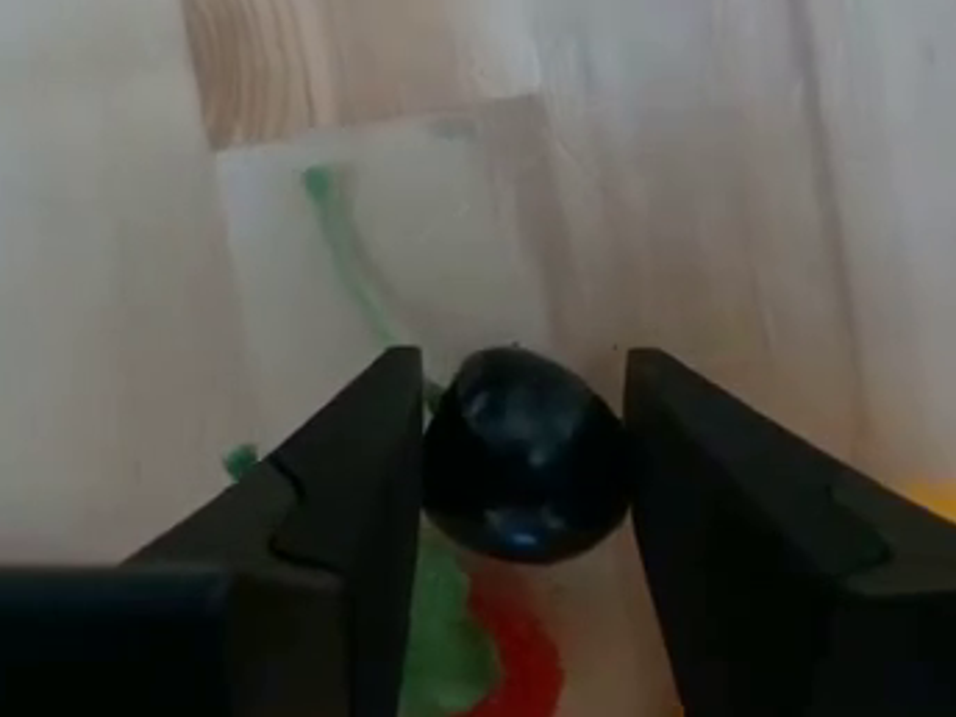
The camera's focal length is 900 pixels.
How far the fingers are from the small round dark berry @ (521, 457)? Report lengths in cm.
1.4 cm.
